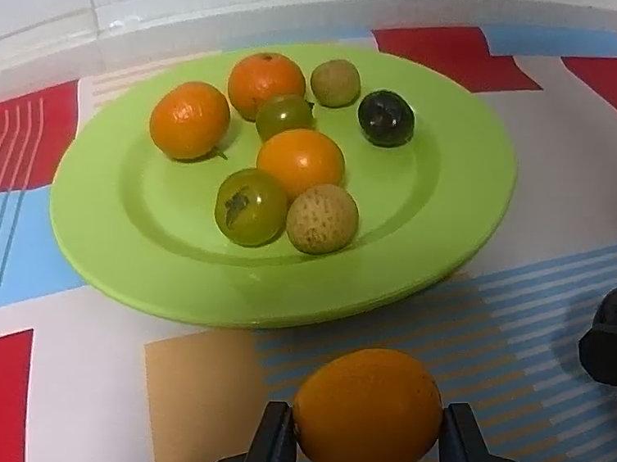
<question>If a photographer sorted just the orange fruit at pixel column 365, row 414 and the dark round fruit at pixel column 383, row 115 into near and far layers, would the dark round fruit at pixel column 383, row 115 go in the background or the foreground?</question>
<answer>the background</answer>
<question>Which would a lidar pulse from the camera bounce back from later: the orange fruit at pixel column 365, row 414 or the dark round fruit at pixel column 383, row 115?</question>
<answer>the dark round fruit</answer>
